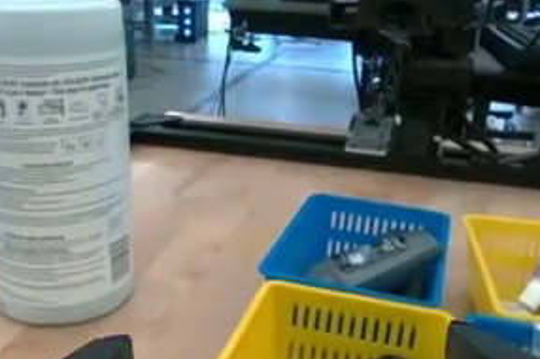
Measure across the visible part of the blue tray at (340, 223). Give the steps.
Real size ≈ 12.0 cm
Edges: (284, 234), (444, 260)
Size in the image = √((444 - 284)² + (260 - 234)²) = 162 px
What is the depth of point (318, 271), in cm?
43.0
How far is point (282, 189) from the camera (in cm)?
68.6
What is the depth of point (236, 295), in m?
0.47
